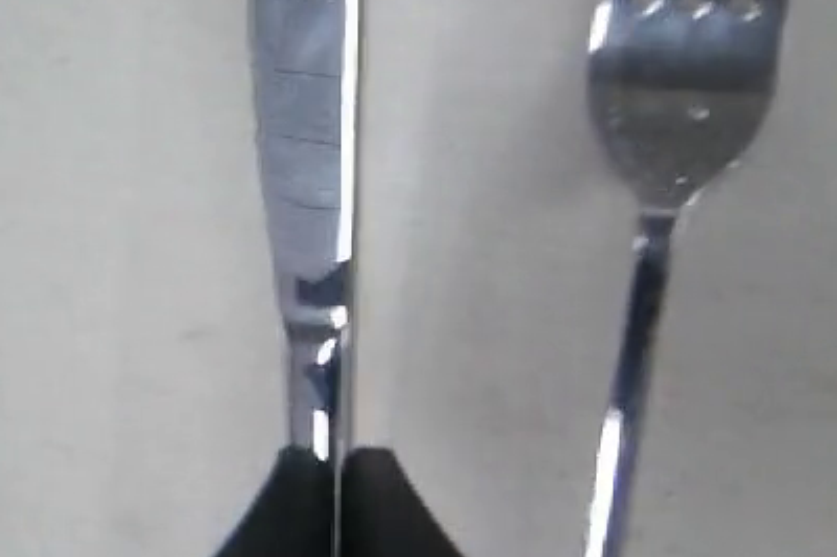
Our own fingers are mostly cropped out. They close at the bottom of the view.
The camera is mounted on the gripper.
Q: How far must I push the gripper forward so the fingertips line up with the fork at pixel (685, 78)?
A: about 4.9 centimeters
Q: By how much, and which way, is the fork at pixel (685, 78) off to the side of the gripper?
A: 5.4 centimeters to the right
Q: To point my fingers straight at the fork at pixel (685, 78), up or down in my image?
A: up
